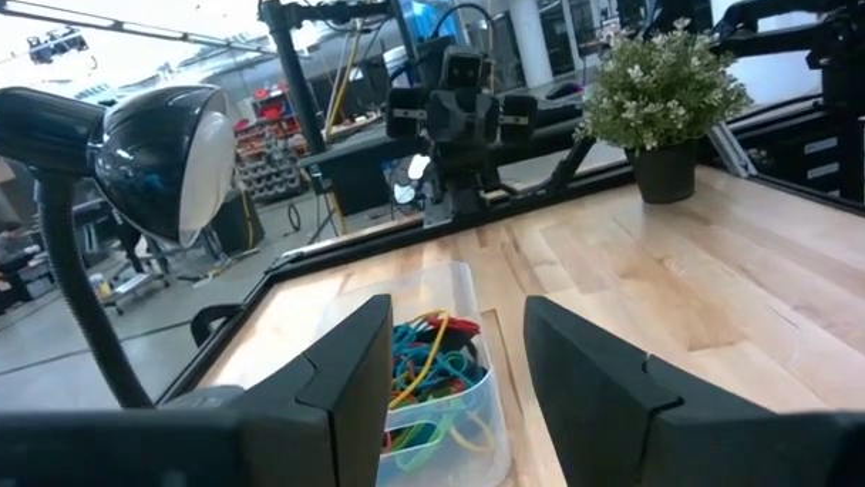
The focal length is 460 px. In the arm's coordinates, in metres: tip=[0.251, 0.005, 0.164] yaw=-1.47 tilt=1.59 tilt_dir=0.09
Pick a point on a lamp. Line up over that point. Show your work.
Lamp: pixel (152, 147)
Where the gripper would land: below the picture
Error right in the picture ~ -0.178 m
Error up in the picture ~ 0.214 m
Picture right, in the arm's axes = (cos(yaw), sin(yaw)) = (cos(-1.47), sin(-1.47)) = (0.101, -0.995)
Picture up, in the arm's axes = (-sin(yaw), cos(yaw)) = (0.995, 0.101)
Move = error right * picture right + error up * picture up = -0.178 * (0.101, -0.995) + 0.214 * (0.995, 0.101) = (0.195, 0.199) m
Target = tip + move = (0.251, 0.005) + (0.195, 0.199) = (0.446, 0.204) m
Length of the move = sqrt(0.195**2 + 0.199**2) = 0.279 m
Already lined up (within 0.02 m)? 0.279 >= 0.02, so no
